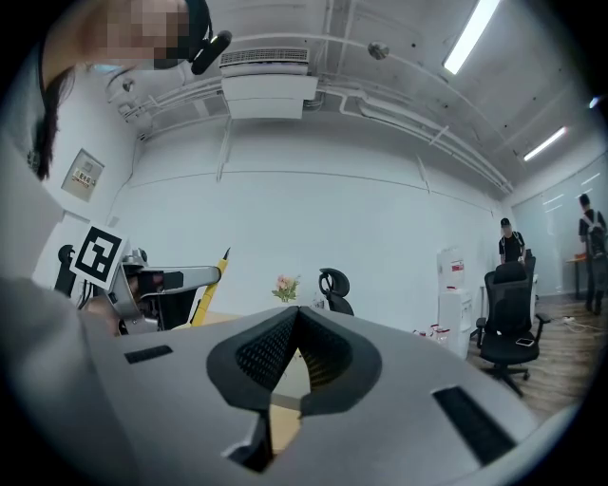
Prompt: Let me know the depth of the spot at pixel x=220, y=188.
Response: 1.312 metres

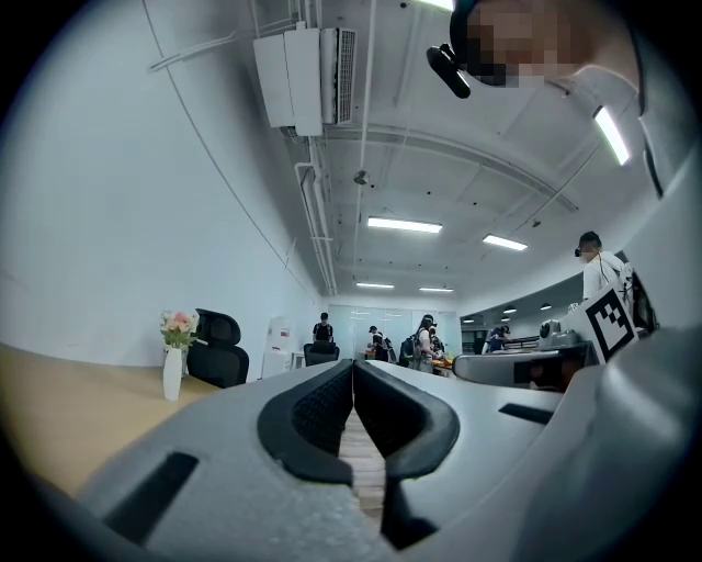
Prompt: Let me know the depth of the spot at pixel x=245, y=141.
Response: 1.100 metres

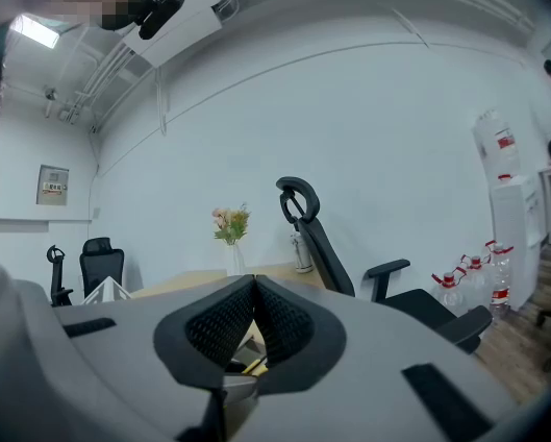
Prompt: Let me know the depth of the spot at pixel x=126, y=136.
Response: 1.283 metres

